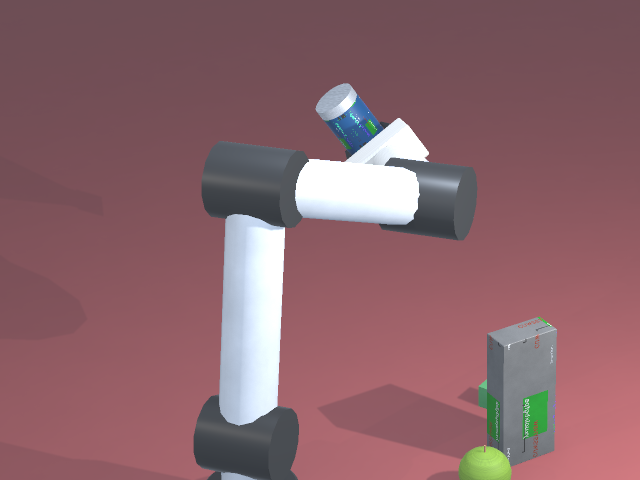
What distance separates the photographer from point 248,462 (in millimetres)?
2070

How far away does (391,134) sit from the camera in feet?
7.428

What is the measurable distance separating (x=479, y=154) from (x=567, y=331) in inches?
27.46

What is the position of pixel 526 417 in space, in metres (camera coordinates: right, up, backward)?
(0.280, -0.240, -2.200)

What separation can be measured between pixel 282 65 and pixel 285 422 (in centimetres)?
167.7

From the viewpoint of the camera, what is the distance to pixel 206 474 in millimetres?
2241

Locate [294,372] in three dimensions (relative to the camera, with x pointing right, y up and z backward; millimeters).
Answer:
(-39, -202, -2470)

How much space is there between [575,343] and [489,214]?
1.551 feet

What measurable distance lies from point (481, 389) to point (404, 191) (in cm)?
40.5

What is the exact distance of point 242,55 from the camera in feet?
12.201

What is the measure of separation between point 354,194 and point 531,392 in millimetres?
381

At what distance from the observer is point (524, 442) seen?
2216 millimetres

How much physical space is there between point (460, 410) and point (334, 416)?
0.600ft

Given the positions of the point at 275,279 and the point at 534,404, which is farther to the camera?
the point at 534,404

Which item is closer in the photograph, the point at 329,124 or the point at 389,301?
the point at 329,124

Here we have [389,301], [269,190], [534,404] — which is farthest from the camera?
[389,301]

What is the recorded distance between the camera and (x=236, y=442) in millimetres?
2071

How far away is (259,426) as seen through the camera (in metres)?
2.068

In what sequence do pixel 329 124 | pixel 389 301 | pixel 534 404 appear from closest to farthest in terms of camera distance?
pixel 534 404 → pixel 329 124 → pixel 389 301

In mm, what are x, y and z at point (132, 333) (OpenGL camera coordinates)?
(-300, -150, -2600)

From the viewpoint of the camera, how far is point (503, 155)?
3151 mm

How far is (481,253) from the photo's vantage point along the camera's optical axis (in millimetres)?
2789
